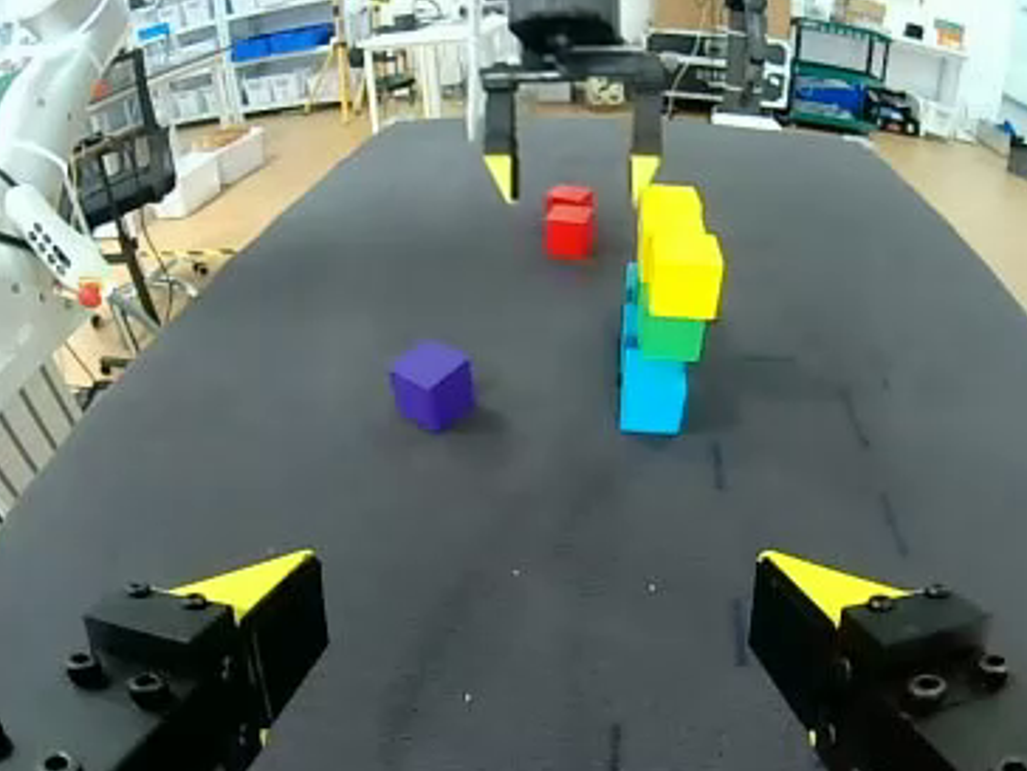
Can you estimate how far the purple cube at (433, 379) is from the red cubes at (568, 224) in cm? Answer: 19.5 cm
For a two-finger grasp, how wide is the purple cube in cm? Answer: 4.3 cm
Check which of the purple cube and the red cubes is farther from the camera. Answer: The red cubes
